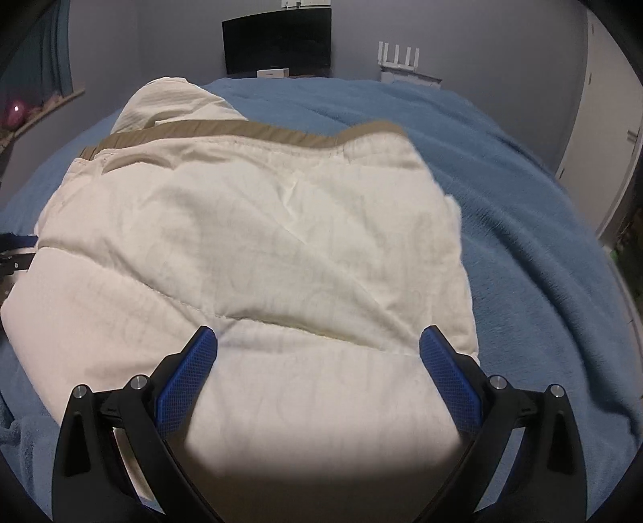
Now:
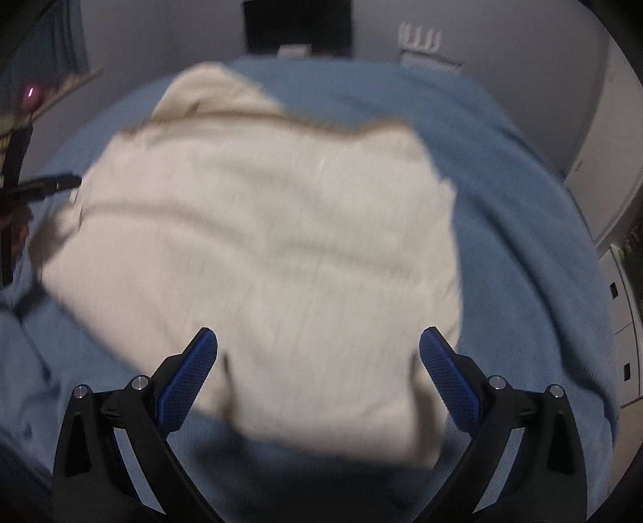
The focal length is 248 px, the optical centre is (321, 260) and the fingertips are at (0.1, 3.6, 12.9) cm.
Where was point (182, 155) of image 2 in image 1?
[140, 174]
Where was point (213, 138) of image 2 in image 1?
[172, 155]
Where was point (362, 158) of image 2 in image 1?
[345, 169]
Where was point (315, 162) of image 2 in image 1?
[289, 176]
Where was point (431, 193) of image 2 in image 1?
[430, 204]
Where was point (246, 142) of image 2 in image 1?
[204, 158]
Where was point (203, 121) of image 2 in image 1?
[161, 137]
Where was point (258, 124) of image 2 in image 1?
[220, 140]
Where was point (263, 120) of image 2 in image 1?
[224, 135]
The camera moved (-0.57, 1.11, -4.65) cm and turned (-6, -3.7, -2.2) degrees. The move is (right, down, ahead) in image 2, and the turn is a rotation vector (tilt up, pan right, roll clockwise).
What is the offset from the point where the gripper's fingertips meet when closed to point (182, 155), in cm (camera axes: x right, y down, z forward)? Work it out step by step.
Same point in image 1: (140, 174)
Lens distortion: too large to triangulate
Depth ≈ 22.7 cm
Right of the camera ≈ -15.5 cm
Down from the camera ≈ -11.8 cm
Offset = (right, down, depth) - fingertips = (-15.5, -11.8, 22.7) - (0.1, 3.6, 12.9) = (-15.6, -15.4, 9.8) cm
Between the fingers? no
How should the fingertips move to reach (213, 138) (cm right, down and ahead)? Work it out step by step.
Same point in image 1: (172, 155)
Lens distortion: too large to triangulate
Depth ≈ 22.8 cm
Right of the camera ≈ -11.7 cm
Down from the camera ≈ -13.3 cm
Offset = (right, down, depth) - fingertips = (-11.7, -13.3, 22.8) - (0.1, 3.6, 12.9) = (-11.8, -16.9, 9.9) cm
Between the fingers? no
